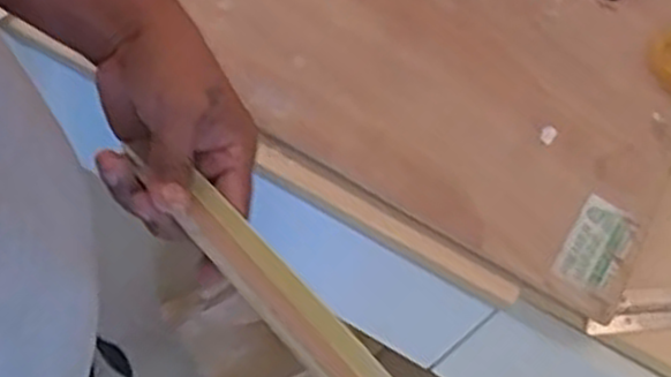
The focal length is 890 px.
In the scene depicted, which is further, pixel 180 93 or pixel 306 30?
pixel 306 30

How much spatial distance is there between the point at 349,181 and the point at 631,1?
0.29 metres

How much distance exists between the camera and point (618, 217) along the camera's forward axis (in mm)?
694

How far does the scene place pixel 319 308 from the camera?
18.27 inches

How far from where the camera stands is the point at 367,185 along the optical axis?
673mm

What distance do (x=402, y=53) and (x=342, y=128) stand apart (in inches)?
3.22

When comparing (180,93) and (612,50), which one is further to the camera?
(612,50)

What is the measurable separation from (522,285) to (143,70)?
0.33m

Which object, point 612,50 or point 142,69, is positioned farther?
point 612,50

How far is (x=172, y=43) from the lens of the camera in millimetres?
491

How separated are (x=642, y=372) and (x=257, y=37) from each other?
0.39 m

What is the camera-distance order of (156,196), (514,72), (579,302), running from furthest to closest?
1. (514,72)
2. (579,302)
3. (156,196)

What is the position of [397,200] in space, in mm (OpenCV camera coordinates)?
(44, 8, 669)

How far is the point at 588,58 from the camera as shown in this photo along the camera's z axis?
2.460 feet

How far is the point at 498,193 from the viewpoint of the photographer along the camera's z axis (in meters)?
0.68

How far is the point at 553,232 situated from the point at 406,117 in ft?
0.45

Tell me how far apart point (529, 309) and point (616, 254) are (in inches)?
2.92

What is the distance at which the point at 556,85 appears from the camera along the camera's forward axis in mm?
732

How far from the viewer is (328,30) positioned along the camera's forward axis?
720 mm

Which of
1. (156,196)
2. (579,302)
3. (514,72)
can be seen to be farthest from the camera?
(514,72)

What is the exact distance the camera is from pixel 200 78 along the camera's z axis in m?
0.49

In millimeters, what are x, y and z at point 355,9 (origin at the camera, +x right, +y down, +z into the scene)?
(16, -146, 728)

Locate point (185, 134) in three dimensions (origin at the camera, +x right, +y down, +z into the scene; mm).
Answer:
(-83, -30, 483)
